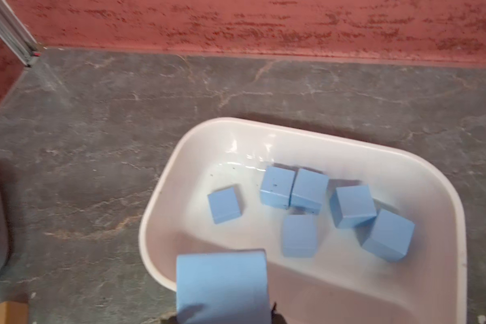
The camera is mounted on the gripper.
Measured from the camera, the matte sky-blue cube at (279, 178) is 27.7 centimeters away.
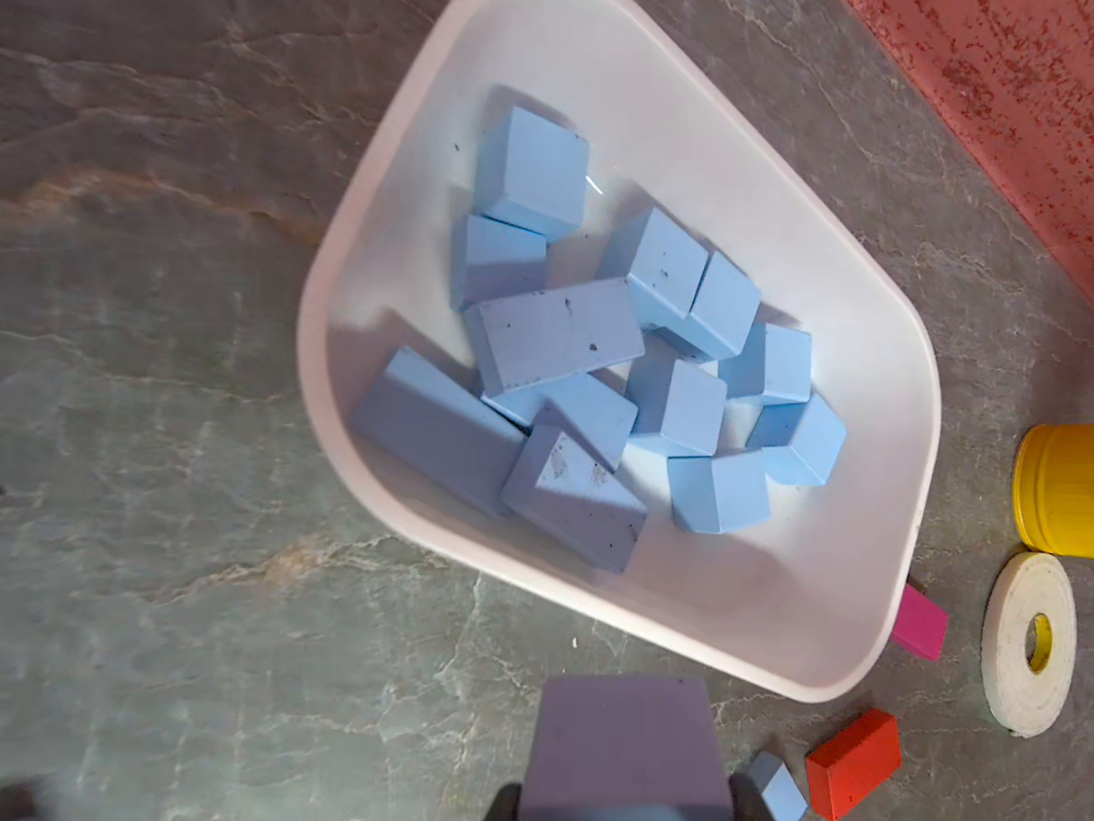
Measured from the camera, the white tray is 28.9 centimeters away.
